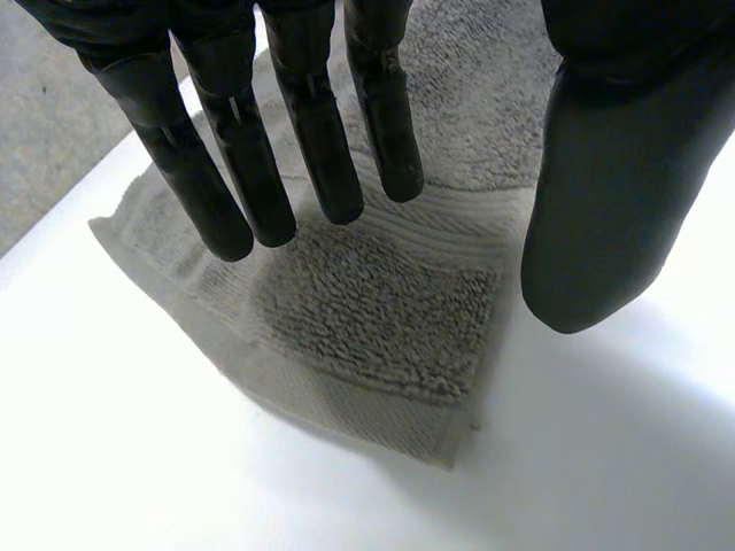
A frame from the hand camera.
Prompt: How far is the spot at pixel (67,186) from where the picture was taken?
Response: 24.4 inches

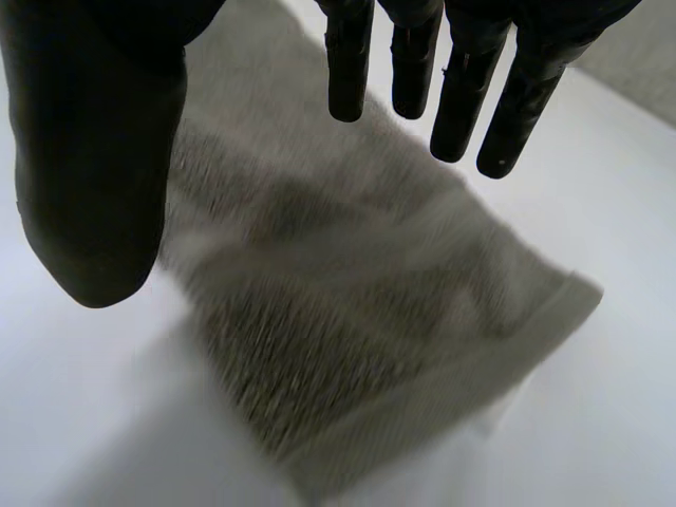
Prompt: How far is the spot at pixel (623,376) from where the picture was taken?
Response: 9.1 inches

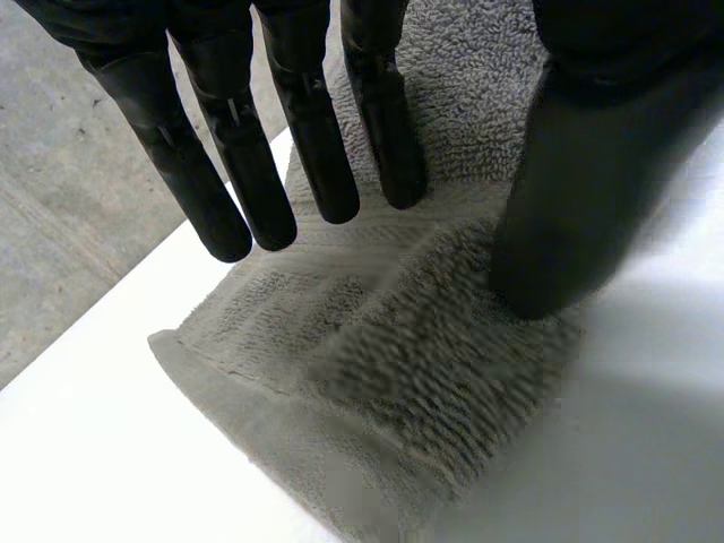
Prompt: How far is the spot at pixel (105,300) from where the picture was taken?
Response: 20.4 inches

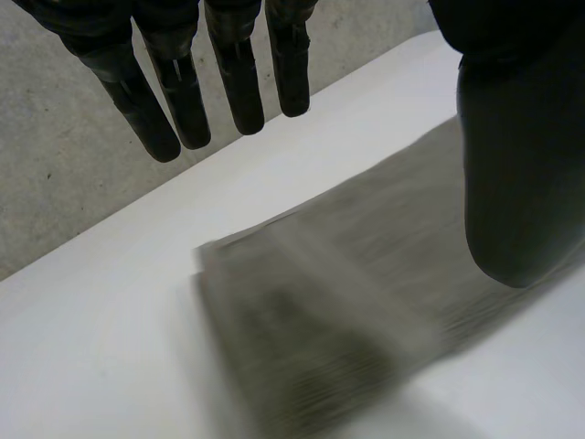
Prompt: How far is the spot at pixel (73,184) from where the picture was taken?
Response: 22.3 inches

